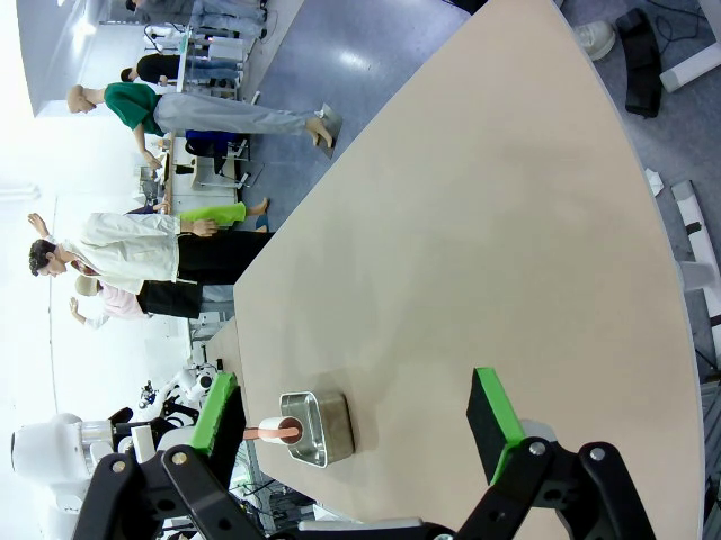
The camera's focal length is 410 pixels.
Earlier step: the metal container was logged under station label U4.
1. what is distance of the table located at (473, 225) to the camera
15.9 inches
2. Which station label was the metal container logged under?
U4
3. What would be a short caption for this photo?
Robot gripper over a nearly empty table
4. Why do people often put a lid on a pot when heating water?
A lid traps heat and steam, so the water boils faster.
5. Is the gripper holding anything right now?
No, its fingers are open with nothing held between them.
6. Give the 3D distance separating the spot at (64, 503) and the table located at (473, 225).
26.3 inches
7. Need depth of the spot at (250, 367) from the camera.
43.7 inches
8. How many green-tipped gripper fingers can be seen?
Two
